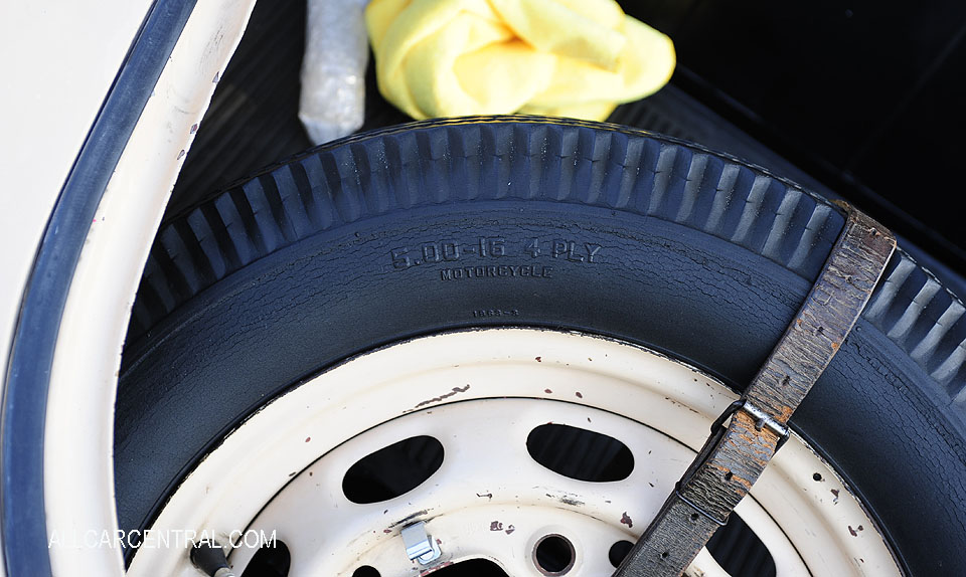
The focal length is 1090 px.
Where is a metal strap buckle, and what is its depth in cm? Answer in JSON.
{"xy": [758, 420], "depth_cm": 55.9}
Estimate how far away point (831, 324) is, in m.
0.57
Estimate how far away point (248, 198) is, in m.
0.58
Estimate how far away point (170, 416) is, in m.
0.57
